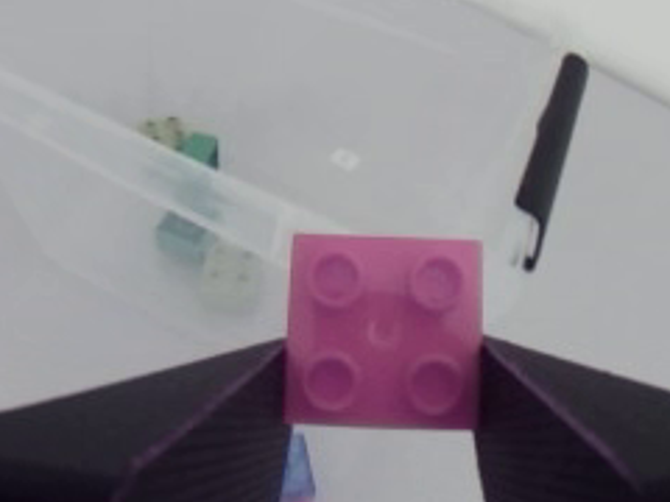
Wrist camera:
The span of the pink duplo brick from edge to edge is 31 millimetres.
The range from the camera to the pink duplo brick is 99 millimetres.
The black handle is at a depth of 223 millimetres.
